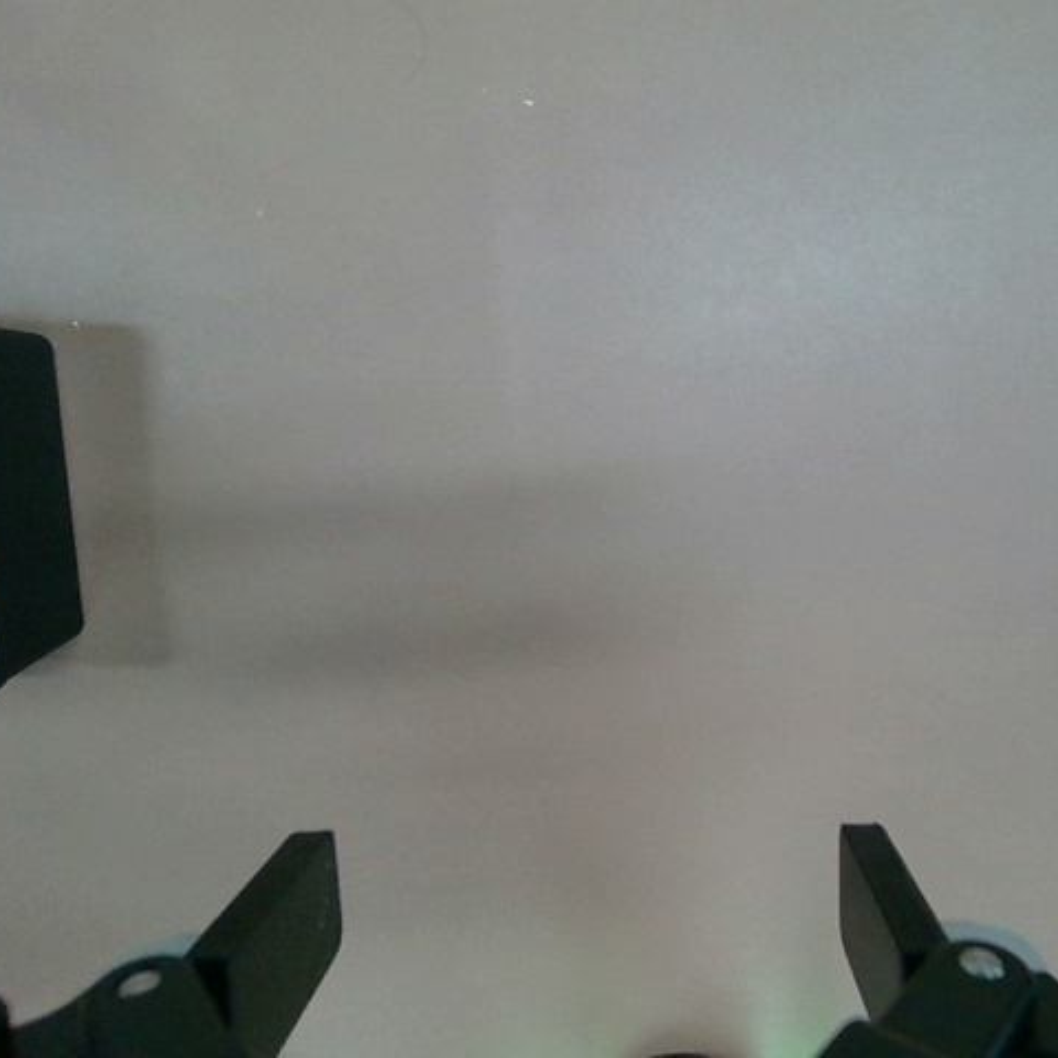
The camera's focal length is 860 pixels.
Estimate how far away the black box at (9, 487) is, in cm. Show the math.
Physical size ≈ 22.5 cm
Edge pixels: (9, 331), (9, 675)
Size in the image = 675 - 331 = 344 px
Distance from the camera = focal length × physical size / size in the image = 860 × 22.5 / 344 = 56.2 cm
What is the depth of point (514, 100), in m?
0.566
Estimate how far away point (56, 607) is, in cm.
59.0
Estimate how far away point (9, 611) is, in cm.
53.9
